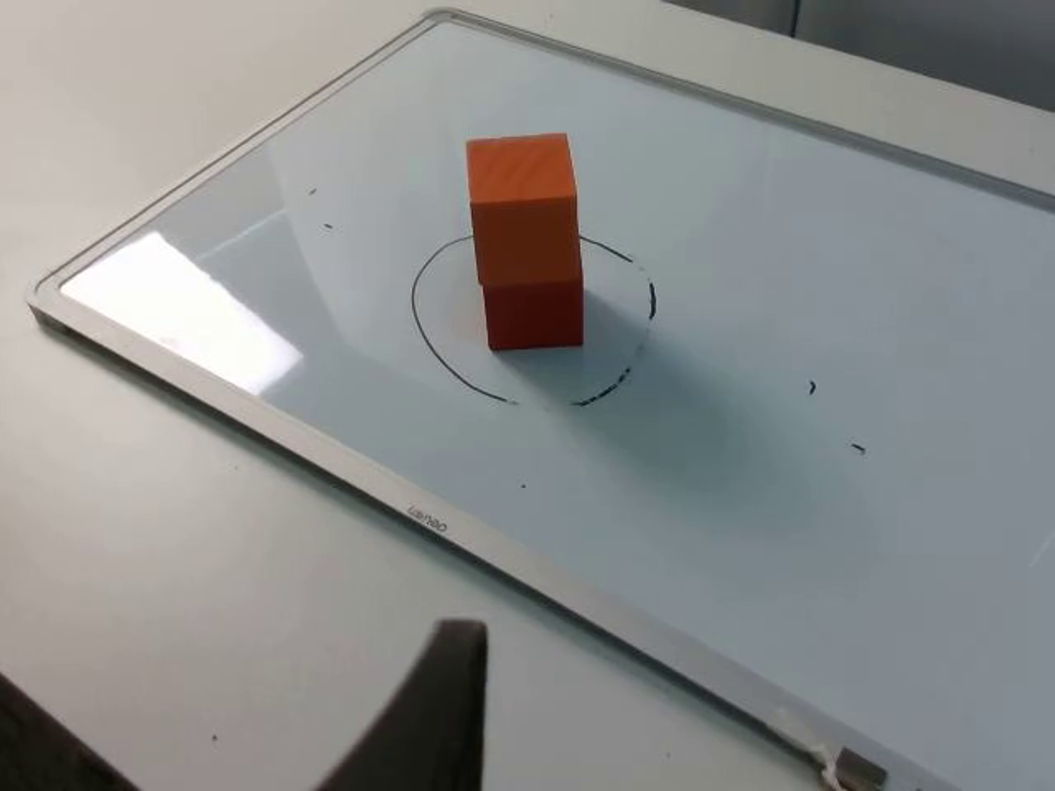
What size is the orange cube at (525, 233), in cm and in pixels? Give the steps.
True size ≈ 10.6 cm
Opposite edges: (518, 136), (534, 347)
Size in pixels = √((534 − 518)² + (347 − 136)²) = 212 px
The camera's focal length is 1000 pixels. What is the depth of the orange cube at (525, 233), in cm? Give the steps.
Depth = focal length × true size / size in pixels = 1000 × 10.6 / 212 = 50.0 cm
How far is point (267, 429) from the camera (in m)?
0.502
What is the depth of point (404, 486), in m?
0.473
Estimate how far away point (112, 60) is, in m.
0.759
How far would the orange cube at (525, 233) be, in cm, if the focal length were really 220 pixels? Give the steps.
Depth = focal length × true size / size in pixels = 220 × 10.6 / 212 = 11.0 cm
